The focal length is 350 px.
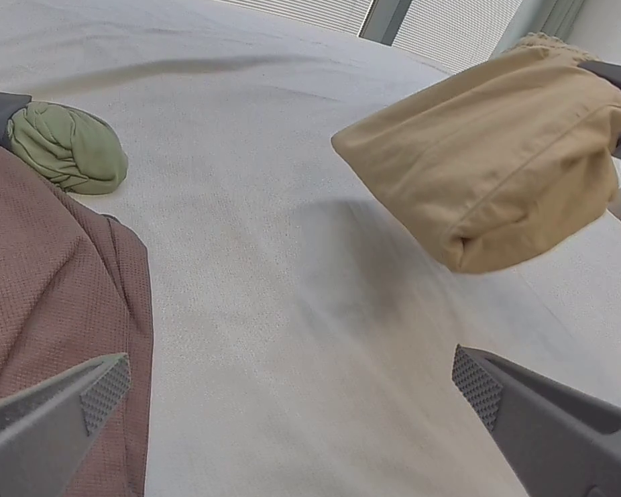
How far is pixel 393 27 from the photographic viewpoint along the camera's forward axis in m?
1.27

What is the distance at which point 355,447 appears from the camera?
242 mm

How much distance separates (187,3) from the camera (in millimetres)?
799

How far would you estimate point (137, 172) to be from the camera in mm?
327

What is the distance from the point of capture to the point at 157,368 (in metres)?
0.23

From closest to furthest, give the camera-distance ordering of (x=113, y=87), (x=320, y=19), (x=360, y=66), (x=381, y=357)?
(x=381, y=357) < (x=113, y=87) < (x=360, y=66) < (x=320, y=19)

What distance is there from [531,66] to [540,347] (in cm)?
32.3

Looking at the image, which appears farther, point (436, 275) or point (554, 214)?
point (436, 275)

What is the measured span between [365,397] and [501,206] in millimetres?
176

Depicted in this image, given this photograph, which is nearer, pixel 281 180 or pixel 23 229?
pixel 23 229

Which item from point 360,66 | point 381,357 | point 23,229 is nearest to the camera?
point 23,229

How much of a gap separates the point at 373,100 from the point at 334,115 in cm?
17.6

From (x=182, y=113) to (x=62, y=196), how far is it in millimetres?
218

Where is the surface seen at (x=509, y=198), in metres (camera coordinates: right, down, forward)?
(0.123, -0.027, 0.197)

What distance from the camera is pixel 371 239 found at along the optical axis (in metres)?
0.40

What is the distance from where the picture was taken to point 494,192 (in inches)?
7.80

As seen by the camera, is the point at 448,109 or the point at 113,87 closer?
the point at 448,109

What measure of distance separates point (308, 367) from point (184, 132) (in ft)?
1.01

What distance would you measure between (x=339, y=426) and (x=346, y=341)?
0.07m

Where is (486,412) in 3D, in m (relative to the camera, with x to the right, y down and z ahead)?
(0.046, 0.045, 0.085)

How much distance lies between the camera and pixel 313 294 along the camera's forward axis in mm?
320

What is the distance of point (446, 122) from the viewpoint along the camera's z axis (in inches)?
10.15

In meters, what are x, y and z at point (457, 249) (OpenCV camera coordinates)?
(0.095, 0.003, 0.217)
